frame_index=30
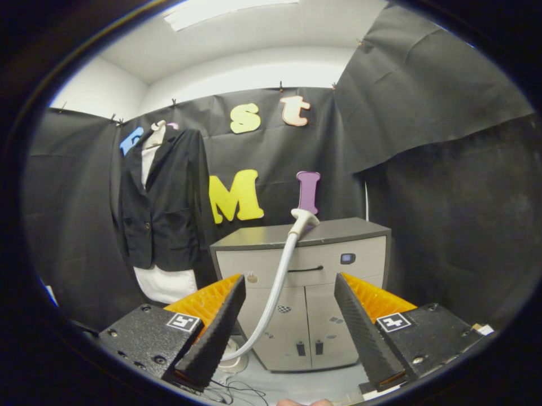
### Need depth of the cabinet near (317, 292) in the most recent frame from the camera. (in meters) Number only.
0.480

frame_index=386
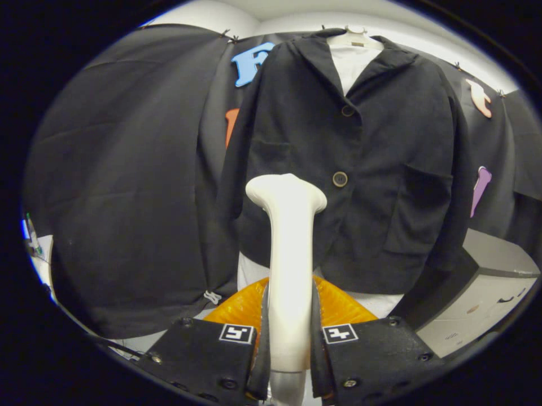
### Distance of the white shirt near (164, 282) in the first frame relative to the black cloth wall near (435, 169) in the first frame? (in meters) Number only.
1.073

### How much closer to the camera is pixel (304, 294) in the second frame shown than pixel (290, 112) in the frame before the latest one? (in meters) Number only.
0.940

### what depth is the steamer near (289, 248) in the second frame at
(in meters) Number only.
0.124

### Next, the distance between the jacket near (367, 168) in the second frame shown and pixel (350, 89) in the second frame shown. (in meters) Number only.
0.166

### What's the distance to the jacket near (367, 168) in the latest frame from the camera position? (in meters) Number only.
0.239

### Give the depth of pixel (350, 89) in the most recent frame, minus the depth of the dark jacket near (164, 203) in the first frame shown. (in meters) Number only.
-0.359

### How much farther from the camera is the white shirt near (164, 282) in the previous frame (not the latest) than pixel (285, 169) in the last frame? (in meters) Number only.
0.244

